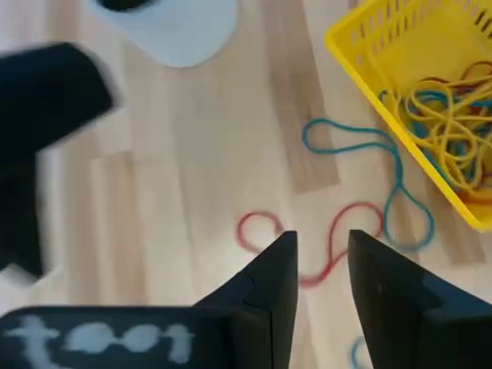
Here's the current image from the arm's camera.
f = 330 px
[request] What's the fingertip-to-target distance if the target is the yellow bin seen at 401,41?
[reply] 20.3 centimeters
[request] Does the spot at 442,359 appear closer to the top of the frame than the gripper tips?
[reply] no
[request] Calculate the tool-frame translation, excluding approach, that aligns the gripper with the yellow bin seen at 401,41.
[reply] right 6.9 centimeters and up 7.4 centimeters
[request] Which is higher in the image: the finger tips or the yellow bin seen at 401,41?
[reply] the yellow bin seen at 401,41
